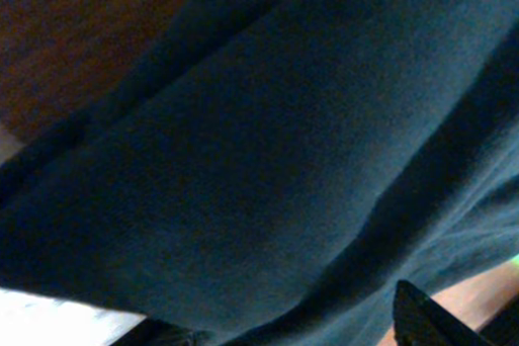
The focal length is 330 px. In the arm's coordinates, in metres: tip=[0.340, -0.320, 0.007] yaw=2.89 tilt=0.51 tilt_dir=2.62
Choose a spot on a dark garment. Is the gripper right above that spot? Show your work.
Dark garment: pixel (326, 152)
Going straight down, the gripper lands at: (287, 280)
Offset right in the picture: about 0.013 m
Offset up in the picture: about 0.041 m
Picture right, in the arm's axes = (cos(yaw), sin(yaw)) = (cos(2.89), sin(2.89)) = (-0.969, 0.249)
Picture up, in the arm's axes = (-sin(yaw), cos(yaw)) = (-0.249, -0.969)
Move = offset right * picture right + offset up * picture up = 0.013 * (-0.969, 0.249) + 0.041 * (-0.249, -0.969) = (-0.023, -0.036) m
Goal = tip + move = (0.340, -0.320) + (-0.023, -0.036) = (0.317, -0.356) m
Length of the move = sqrt((-0.023)^2 + (-0.036)^2) = 0.043 m
Lined up (within 0.02 m)? 0.043 >= 0.02, so no
